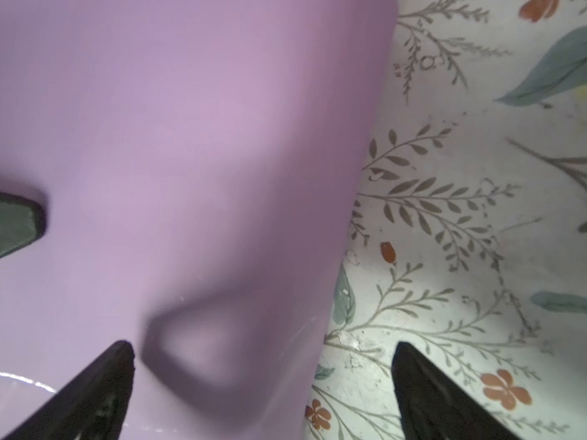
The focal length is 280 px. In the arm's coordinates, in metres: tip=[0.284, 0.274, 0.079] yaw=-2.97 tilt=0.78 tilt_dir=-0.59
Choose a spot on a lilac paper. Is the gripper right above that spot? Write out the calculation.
Lilac paper: pixel (176, 90)
Spot straight below the gripper: (333, 310)
Offset right in the image ≈ -0.018 m
Offset up in the image ≈ 0.083 m
Image right, in the arm's axes = (cos(yaw), sin(yaw)) = (cos(-2.97), sin(-2.97)) = (-0.985, -0.171)
Image up, in the arm's axes = (-sin(yaw), cos(yaw)) = (0.171, -0.985)
Move = offset right · image right + offset up · image up = -0.018 · (-0.985, -0.171) + 0.083 · (0.171, -0.985) = (0.032, -0.079) m
Target = tip + move = (0.284, 0.274) + (0.032, -0.079) = (0.316, 0.195) m
Length of the move = √(0.032² + (-0.079)²) = 0.085 m
Lined up (within 0.02 m)? 0.085 ≥ 0.02, so no
